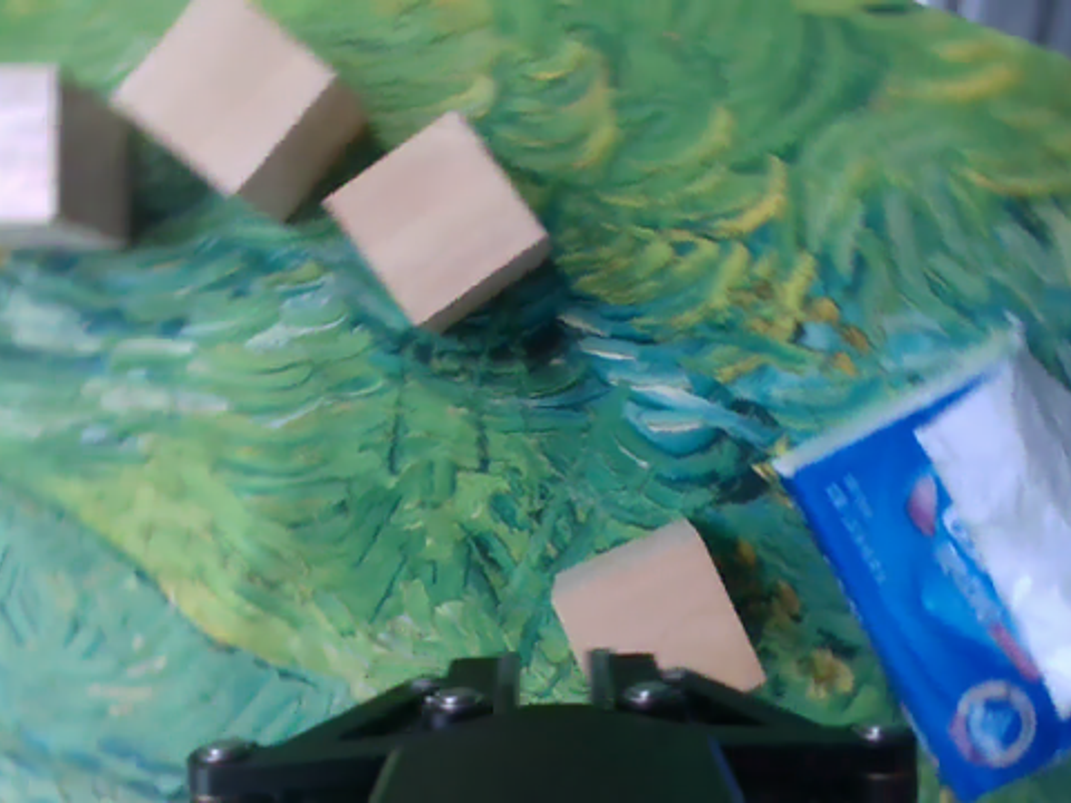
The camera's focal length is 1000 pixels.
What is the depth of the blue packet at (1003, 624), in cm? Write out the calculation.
Real span: about 14.2 cm
Opposite edges: (892, 415), (1070, 750)
Span in the image = sqrt((1070 - 892)^2 + (750 - 415)^2) = 379 px
Depth = focal length * real span / span in the image = 1000 * 14.2 / 379 = 37.5 cm
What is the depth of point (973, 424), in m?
0.38
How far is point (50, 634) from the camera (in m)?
0.43
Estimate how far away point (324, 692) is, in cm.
43.2
